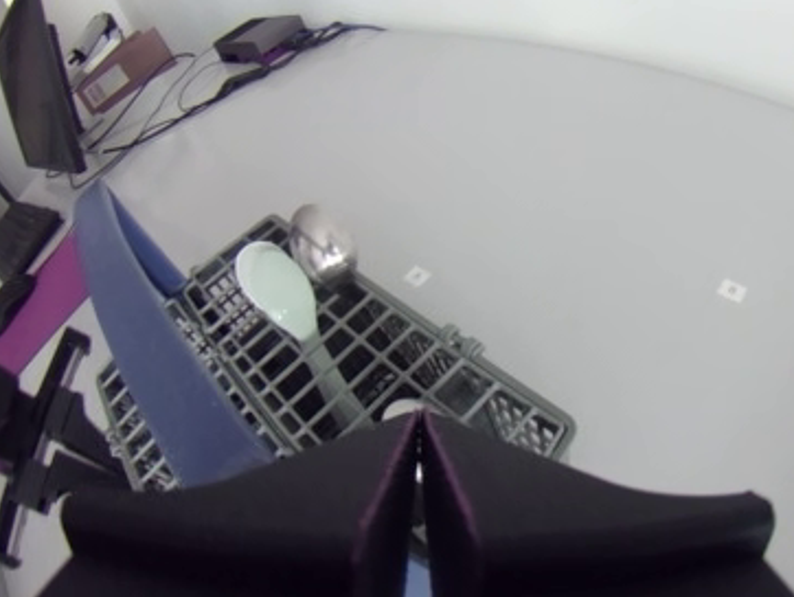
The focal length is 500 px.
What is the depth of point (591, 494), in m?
0.054
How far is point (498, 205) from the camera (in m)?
0.411
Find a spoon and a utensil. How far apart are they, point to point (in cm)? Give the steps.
Spoon: pixel (273, 279), depth ≈ 20.6 cm
Utensil: pixel (321, 240), depth ≈ 21.0 cm
Difference across the image ≈ 2.6 cm
Depth difference = 21.0 − 20.6 = 0.4 cm
Total distance = √(difference across the image² + depth difference²) = √(2.6² + 0.4²) = 2.6 cm
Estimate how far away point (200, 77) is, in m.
0.992
